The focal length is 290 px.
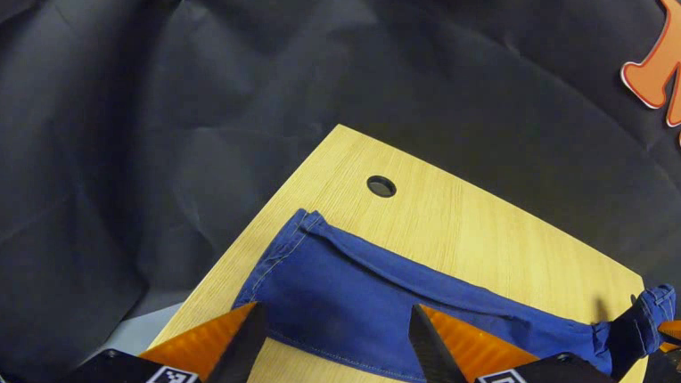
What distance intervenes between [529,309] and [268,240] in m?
0.433

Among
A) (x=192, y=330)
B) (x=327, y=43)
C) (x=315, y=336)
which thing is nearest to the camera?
(x=192, y=330)

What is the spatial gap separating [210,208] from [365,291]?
0.521 meters

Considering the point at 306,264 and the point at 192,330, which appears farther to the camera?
the point at 306,264

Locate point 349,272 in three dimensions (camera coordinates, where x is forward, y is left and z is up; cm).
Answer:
(36.0, -1.2, -12.0)

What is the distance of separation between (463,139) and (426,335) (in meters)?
0.482

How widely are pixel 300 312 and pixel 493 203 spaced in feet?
1.626

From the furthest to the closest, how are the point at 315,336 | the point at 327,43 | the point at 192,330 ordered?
the point at 327,43 > the point at 315,336 > the point at 192,330

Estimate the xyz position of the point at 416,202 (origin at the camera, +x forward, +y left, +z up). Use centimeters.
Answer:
(51.7, -14.2, -2.3)

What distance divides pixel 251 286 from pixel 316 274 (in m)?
0.084

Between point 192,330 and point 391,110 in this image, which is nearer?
point 192,330

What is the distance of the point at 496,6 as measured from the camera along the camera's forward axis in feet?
0.908

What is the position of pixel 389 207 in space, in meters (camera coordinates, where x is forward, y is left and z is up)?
(0.488, -0.084, -0.032)

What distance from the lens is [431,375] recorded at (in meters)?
0.096

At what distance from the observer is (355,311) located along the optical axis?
31.6 cm

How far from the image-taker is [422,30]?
14.49 inches

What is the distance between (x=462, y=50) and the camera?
1.200 ft

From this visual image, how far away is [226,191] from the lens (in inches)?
26.02

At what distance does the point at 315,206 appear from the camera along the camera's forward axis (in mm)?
448

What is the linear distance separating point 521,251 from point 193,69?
0.758 m

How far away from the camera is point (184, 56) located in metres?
0.416

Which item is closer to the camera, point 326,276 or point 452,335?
point 452,335

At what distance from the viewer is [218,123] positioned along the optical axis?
0.536m
